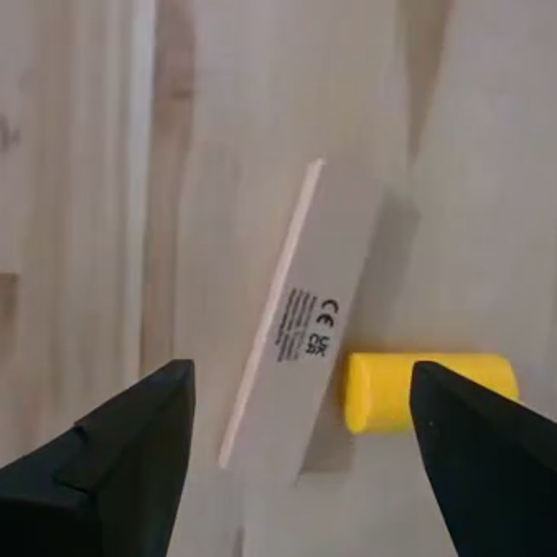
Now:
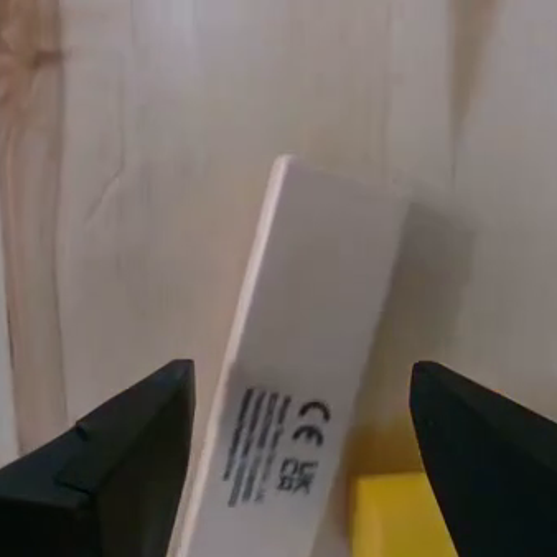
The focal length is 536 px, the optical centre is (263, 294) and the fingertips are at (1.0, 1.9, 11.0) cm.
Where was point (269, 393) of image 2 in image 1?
[305, 292]
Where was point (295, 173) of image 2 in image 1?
[324, 169]
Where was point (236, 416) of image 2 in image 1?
[285, 305]
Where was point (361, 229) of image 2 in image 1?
[359, 204]
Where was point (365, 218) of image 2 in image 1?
[361, 197]
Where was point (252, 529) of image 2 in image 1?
[290, 379]
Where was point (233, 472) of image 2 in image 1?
[281, 339]
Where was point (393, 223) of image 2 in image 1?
[376, 203]
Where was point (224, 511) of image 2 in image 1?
[275, 365]
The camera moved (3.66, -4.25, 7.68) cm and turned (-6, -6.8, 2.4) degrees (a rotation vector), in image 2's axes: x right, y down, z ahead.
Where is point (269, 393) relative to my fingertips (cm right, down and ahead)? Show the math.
Same point in image 1: (305, 292)
Lens distortion: small
Corrected for the turn = (305, 292) rotated by (6, 6.8, -2.4) degrees = (369, 232)
Parallax in y = 232 - 393 = -161 px
Pixels from centre = 232 - 294 = -62 px
Depth = (focal length * move down - pixels from centre * move ahead) / parallax = (536 * (-4.25) - (-62) * 7.68) / (-161) = (-2278 - (-476.16)) / (-161) = -1801.84 / (-161) = 11.2 cm
Right of the camera = (x - centre x) * depth / focal length = (269 - 263) * 11.2 / 536 = 0.1 cm
Down from the camera = (y - centre y) * depth / focal length = (393 - 294) * 11.2 / 536 = 2.1 cm
From the fingertips = (right, down, depth) - fingertips = (0.1, 2.1, 11.2) - (1.0, 1.9, 11.0) = (-0.9, 0.2, 0.2) cm
Between the fingers? yes
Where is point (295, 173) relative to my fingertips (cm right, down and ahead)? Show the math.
Same point in image 1: (324, 169)
Lens distortion: small
Corrected for the turn = (324, 169) rotated by (6, 6.8, -2.4) degrees = (386, 101)
Parallax in x = 386 - 295 = 91 px
Pixels from centre = 386 - 263 = 123 px
Depth = (focal length * move right - pixels from centre * move ahead) / parallax = (536 * 3.66 - 123 * 7.68) / 91 = (1961.76 - 944.64) / 91 = 1017.12 / 91 = 11.2 cm
Right of the camera = (x - centre x) * depth / focal length = (295 - 263) * 11.2 / 536 = 0.7 cm
Down from the camera = (y - centre y) * depth / focal length = (173 - 294) * 11.2 / 536 = -2.5 cm
From the fingertips = (right, down, depth) - fingertips = (0.7, -2.5, 11.2) - (1.0, 1.9, 11.0) = (-0.3, -4.4, 0.2) cm
Between the fingers? no
